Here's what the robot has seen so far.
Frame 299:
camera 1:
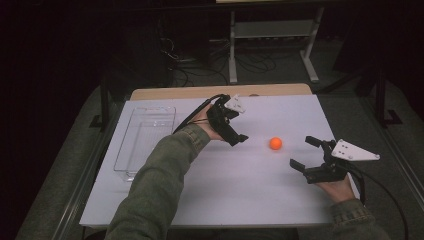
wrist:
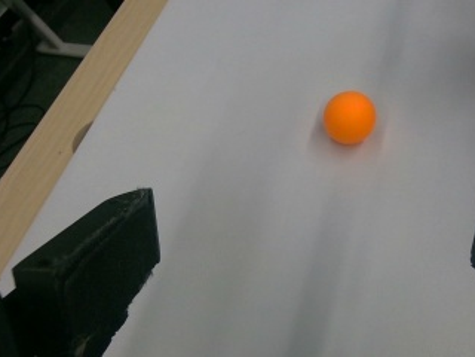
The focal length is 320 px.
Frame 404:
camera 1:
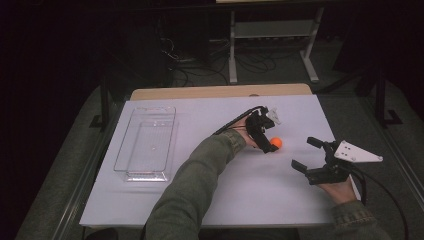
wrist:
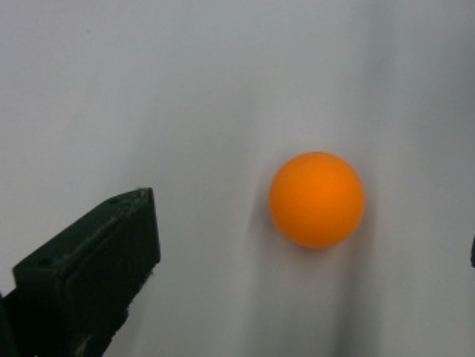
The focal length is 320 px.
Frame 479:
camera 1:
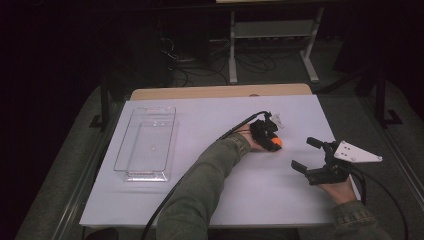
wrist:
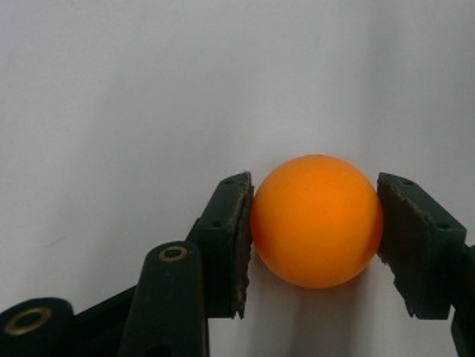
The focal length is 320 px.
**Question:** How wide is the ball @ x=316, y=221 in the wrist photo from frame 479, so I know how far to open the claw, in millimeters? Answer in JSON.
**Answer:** {"estimate_mm": 34}

